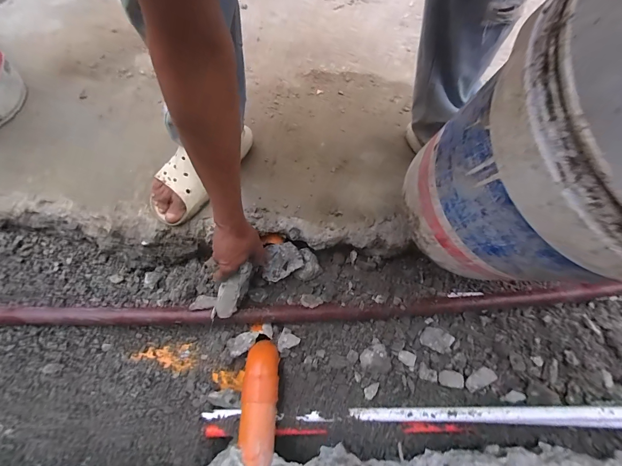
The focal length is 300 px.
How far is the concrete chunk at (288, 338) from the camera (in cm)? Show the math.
Opposite edges: (295, 335), (280, 352)
Real size ≈ 4.4 cm
Size in pixels = √((295 - 280)² + (352 - 335)²) = 23 px
Distance = focal length · real size / size in pixels = 300 · 4.4 / 23 = 57.4 cm
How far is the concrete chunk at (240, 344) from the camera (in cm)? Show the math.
Opposite edges: (226, 349), (258, 333)
Real size ≈ 6.7 cm
Size in pixels = √((258 - 226)² + (349 - 333)²) = 36 px
Distance = focal length · real size / size in pixels = 300 · 6.7 / 36 = 55.8 cm
